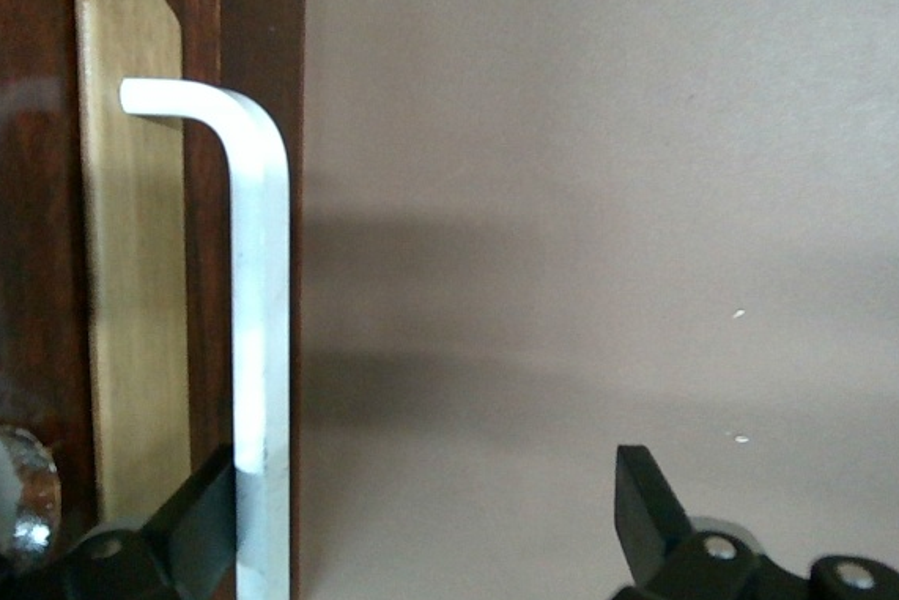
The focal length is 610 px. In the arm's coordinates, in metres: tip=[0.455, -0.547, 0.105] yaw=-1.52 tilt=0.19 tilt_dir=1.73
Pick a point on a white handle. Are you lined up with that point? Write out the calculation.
White handle: at (246, 129)
Where the gripper would land: (500, 356)
Offset right in the picture ≈ -0.032 m
Offset up in the picture ≈ 0.091 m
Picture right, in the arm's axes = (cos(yaw), sin(yaw)) = (cos(-1.52), sin(-1.52)) = (0.051, -0.999)
Picture up, in the arm's axes = (-sin(yaw), cos(yaw)) = (0.999, 0.051)
Move = offset right × picture right + offset up × picture up = -0.032 × (0.051, -0.999) + 0.091 × (0.999, 0.051) = (0.089, 0.037) m
Target = tip + move = (0.455, -0.547) + (0.089, 0.037) = (0.544, -0.510) m
Length of the move = √(0.089² + 0.037²) = 0.096 m
Lined up (within 0.02 m)? 0.096 ≥ 0.02, so no
